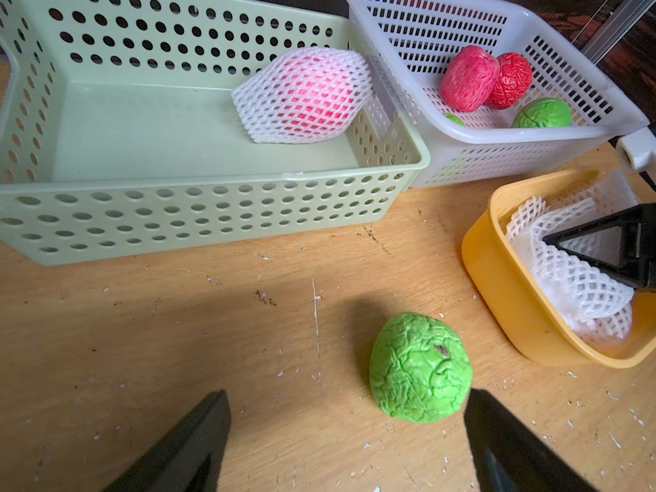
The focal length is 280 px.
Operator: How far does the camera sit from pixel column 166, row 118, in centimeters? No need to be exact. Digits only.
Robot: 28
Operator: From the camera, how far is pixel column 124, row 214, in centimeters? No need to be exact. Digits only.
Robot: 17
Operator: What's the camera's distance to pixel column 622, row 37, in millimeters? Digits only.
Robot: 501
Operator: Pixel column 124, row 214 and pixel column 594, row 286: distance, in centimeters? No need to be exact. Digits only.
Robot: 36
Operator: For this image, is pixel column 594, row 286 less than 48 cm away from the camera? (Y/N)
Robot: Y
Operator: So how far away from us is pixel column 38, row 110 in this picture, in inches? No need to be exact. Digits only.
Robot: 9
